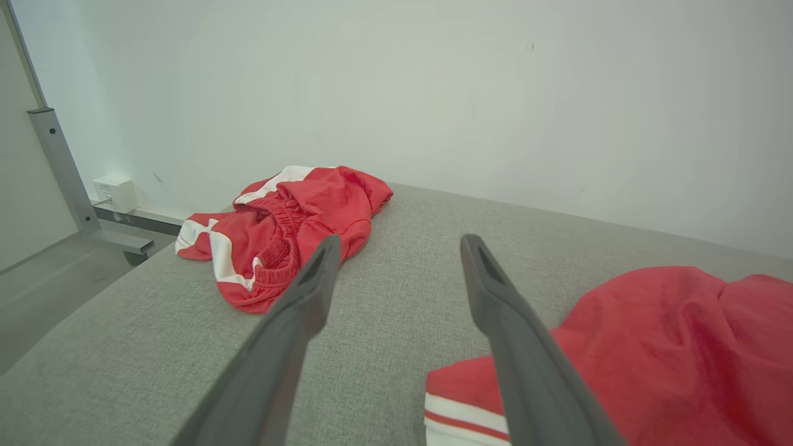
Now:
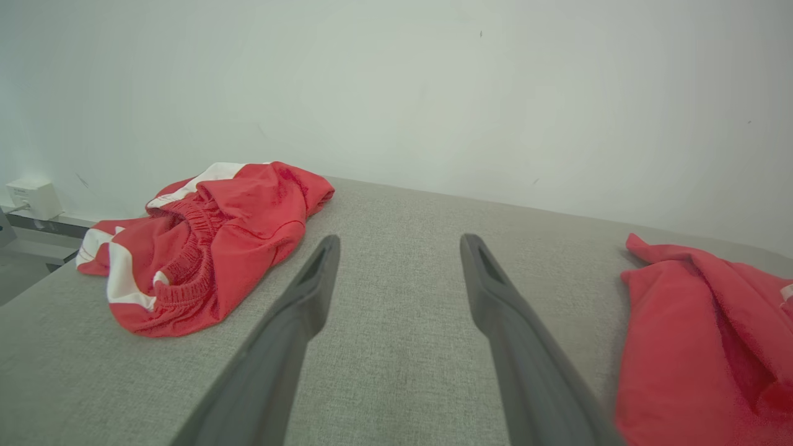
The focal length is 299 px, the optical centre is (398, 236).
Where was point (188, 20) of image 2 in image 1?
[260, 36]
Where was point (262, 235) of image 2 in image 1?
[336, 230]
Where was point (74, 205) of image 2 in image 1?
[149, 201]
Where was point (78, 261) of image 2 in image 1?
[177, 247]
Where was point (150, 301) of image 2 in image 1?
[249, 282]
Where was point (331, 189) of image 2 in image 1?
[390, 192]
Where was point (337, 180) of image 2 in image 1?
[394, 184]
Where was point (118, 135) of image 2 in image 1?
[192, 139]
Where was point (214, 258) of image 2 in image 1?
[300, 248]
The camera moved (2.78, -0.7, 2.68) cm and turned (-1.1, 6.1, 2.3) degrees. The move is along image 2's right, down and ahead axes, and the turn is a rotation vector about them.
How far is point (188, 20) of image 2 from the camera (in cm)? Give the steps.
Same point in image 1: (260, 36)
Lens distortion: too large to triangulate
Depth ≈ 50.9 cm
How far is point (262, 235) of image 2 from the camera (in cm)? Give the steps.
Same point in image 1: (336, 230)
Lens distortion: small
Corrected for the turn = (336, 230) rotated by (1.1, -6.1, -2.3) degrees = (302, 227)
Disparity in x = 302 − 262 = 40 px
Pixels from centre = 302 − 398 = -96 px
Depth = (focal length × move right − pixels from centre × move ahead) ÷ disparity = (299 × 2.78 − (-96) × 2.68) ÷ 40 = (831.22 − (-257.28)) ÷ 40 = 1088.5 ÷ 40 = 27.2 cm
